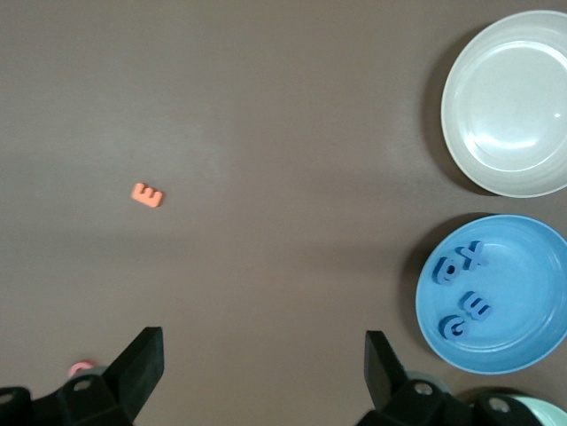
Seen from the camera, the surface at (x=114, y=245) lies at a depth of 16.5 in.
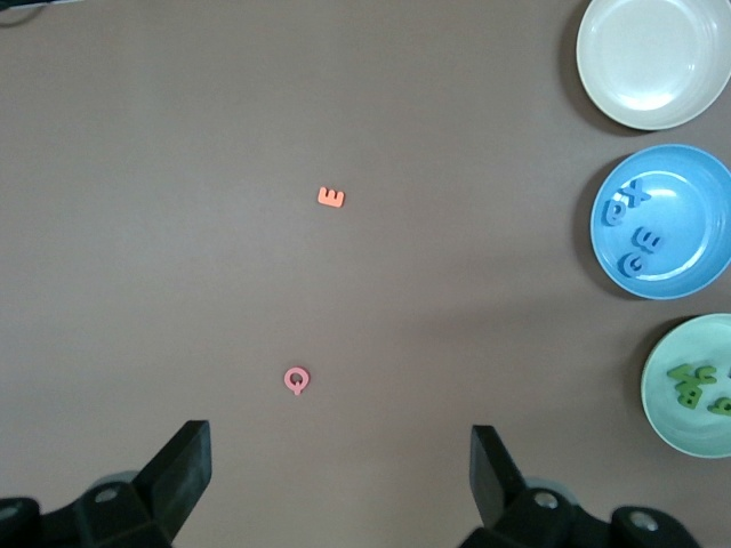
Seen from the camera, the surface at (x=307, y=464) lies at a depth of 24.5 in.
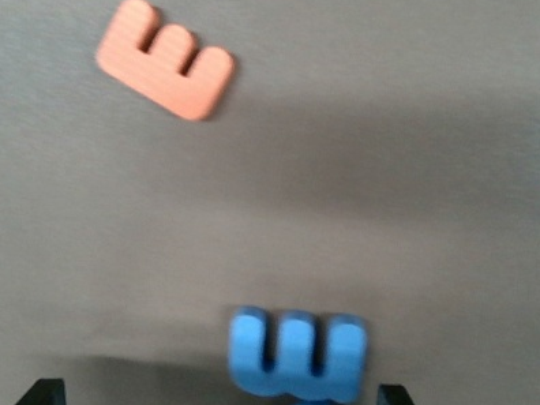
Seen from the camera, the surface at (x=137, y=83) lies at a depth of 5.3 in.
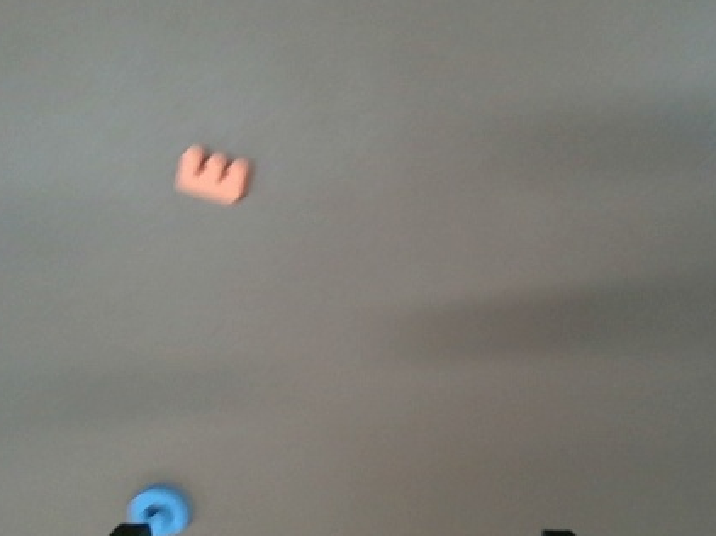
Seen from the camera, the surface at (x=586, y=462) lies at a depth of 13.9 in.
